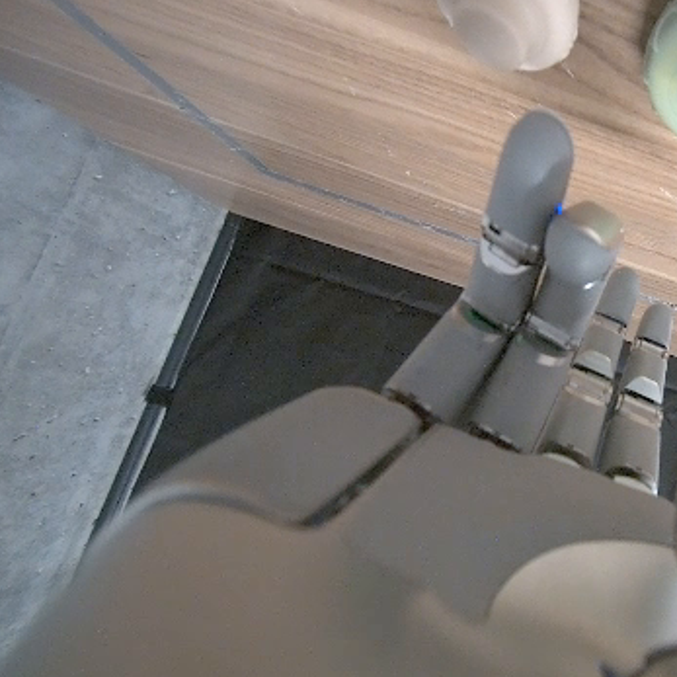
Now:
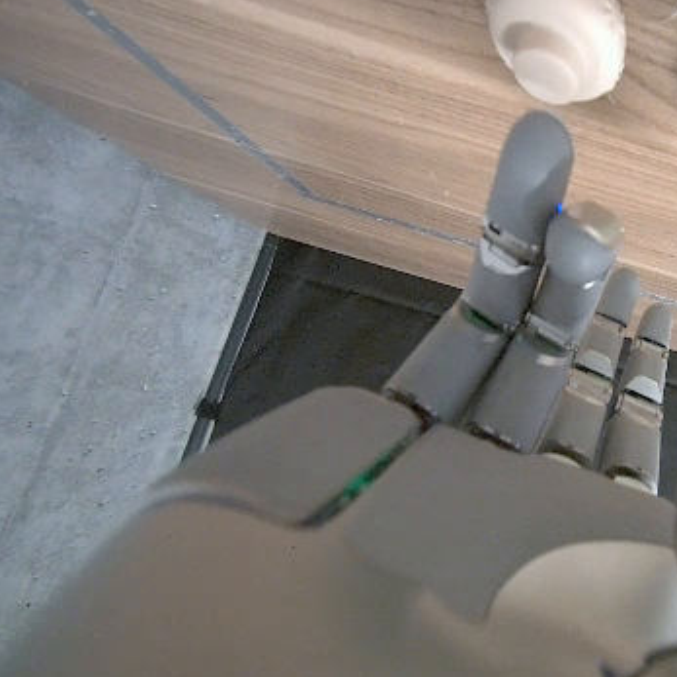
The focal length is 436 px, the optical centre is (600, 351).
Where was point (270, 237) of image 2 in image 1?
[231, 216]
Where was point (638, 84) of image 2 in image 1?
[598, 57]
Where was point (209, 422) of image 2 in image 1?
[160, 409]
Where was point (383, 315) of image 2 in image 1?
[350, 302]
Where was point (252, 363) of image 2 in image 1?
[209, 349]
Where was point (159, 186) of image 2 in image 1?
[104, 155]
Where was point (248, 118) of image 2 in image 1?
[190, 81]
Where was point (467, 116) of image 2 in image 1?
[421, 87]
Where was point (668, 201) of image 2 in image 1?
[635, 190]
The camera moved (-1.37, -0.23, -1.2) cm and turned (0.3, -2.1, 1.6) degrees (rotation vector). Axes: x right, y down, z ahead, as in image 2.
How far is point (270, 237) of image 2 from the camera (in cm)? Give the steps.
In image 1: (231, 216)
Lens distortion: small, but non-square pixels can throw off triangulation
Estimated depth ≈ 70.4 cm
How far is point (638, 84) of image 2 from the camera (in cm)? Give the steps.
In image 1: (598, 57)
Lens distortion: small, but non-square pixels can throw off triangulation
Estimated depth ≈ 18.5 cm
